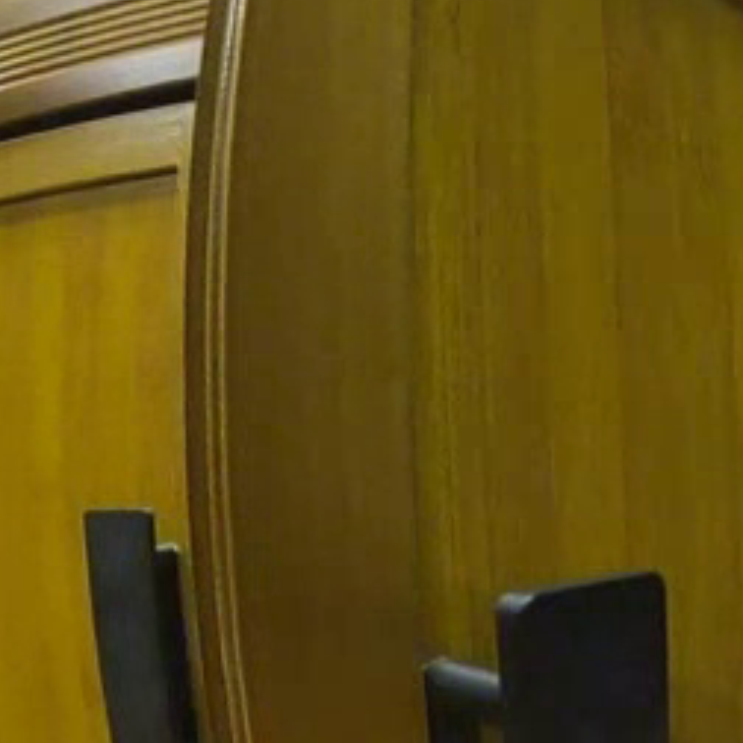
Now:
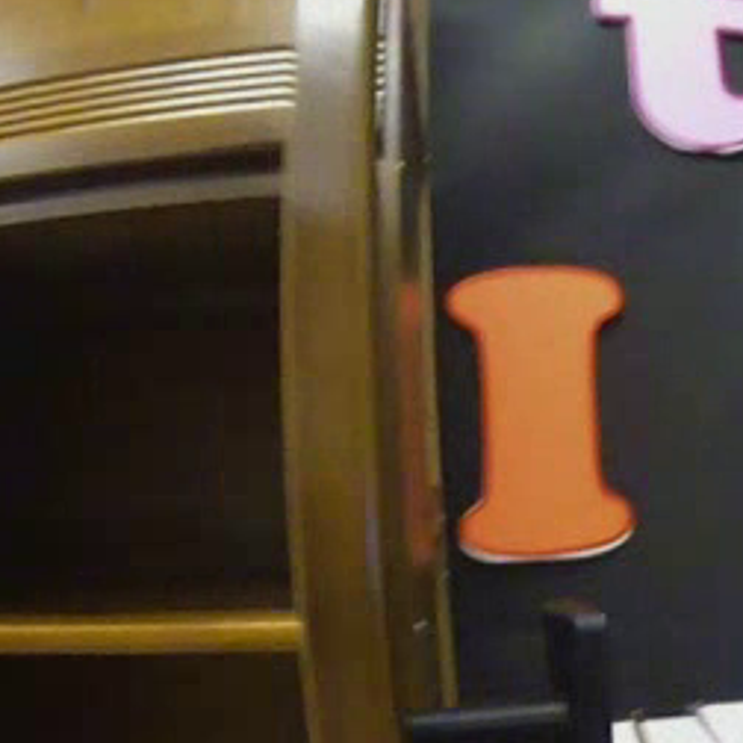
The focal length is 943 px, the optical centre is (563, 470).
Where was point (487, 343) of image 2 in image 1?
out of view
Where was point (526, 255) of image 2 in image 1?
out of view
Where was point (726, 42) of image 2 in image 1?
out of view
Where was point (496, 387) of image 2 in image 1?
out of view
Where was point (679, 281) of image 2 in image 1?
out of view
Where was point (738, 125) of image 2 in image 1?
out of view
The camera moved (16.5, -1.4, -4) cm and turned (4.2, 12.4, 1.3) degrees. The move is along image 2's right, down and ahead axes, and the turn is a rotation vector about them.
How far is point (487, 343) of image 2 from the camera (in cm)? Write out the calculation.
In image 1: out of view, so can't triangulate
Depth by eye ≈ 96.7 cm
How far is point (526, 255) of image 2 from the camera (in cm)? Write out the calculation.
In image 1: out of view, so can't triangulate
Depth by eye ≈ 97.5 cm
